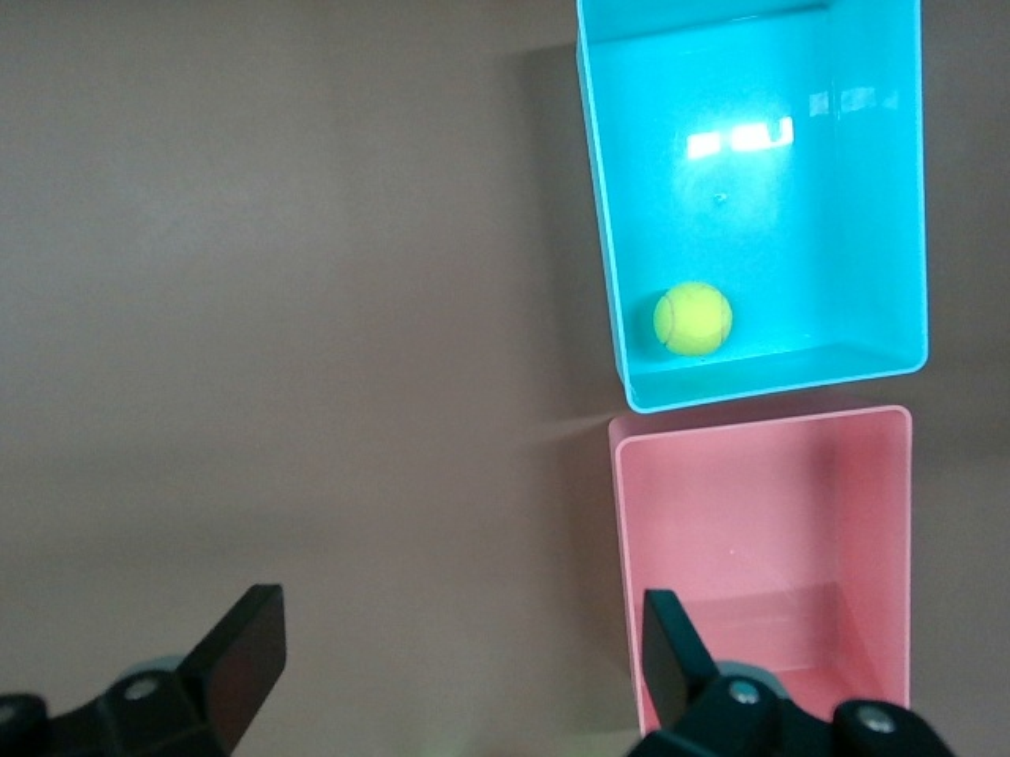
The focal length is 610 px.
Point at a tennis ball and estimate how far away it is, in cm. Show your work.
Position in the image: (692, 319)
Endpoints: (654, 319), (731, 319)
Size in the image = 731 - 654 = 77 px
True size ≈ 6.7 cm
Distance from the camera = focal length * true size / size in the image = 610 * 6.7 / 77 = 53.1 cm
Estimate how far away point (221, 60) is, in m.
0.53
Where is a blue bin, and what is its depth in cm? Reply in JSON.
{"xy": [755, 125], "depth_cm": 54.5}
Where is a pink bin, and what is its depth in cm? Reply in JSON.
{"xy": [763, 508], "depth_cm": 61.0}
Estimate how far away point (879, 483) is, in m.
0.54
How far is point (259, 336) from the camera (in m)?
0.58
